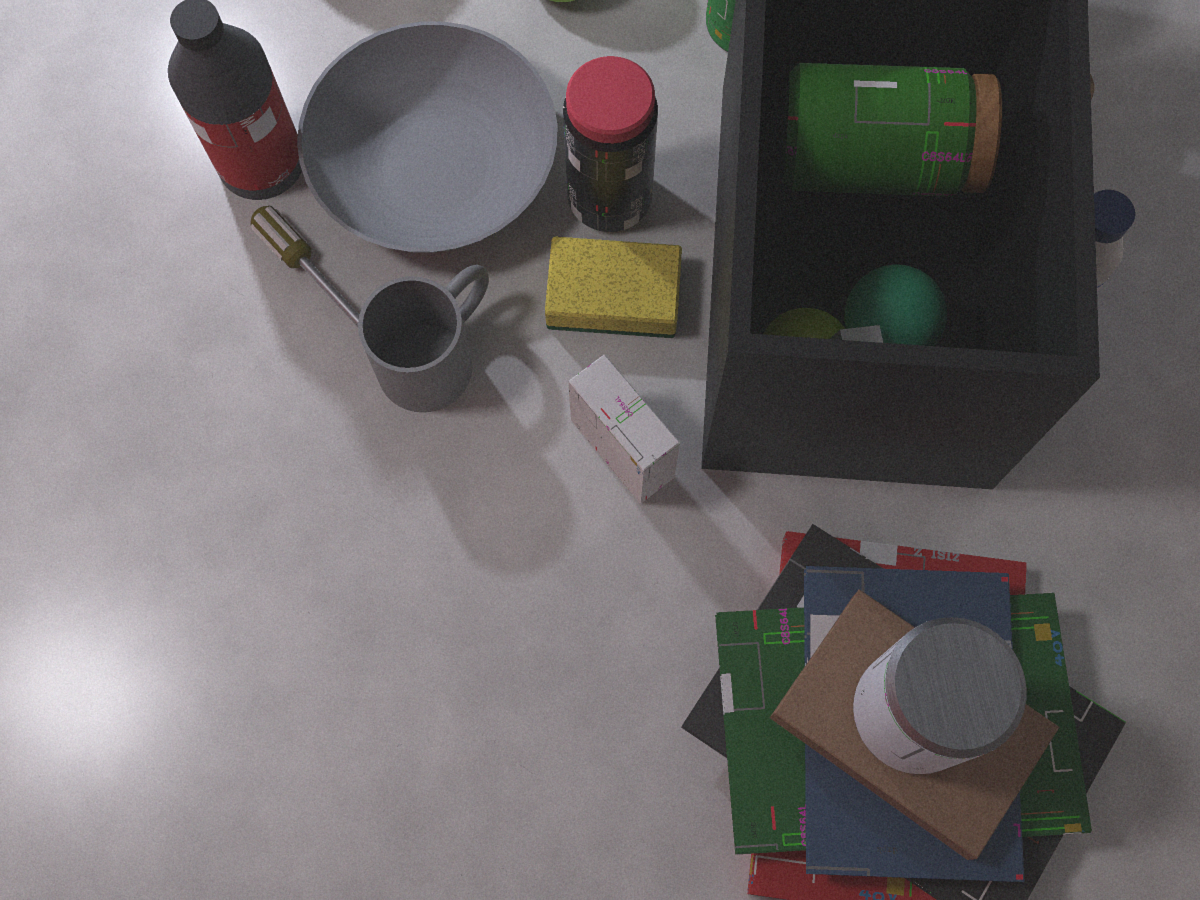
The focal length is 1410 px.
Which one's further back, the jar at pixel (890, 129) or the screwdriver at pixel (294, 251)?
The screwdriver.
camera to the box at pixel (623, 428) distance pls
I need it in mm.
899mm.
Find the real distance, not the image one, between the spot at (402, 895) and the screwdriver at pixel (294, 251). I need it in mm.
445mm.
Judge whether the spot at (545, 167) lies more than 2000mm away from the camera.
No.
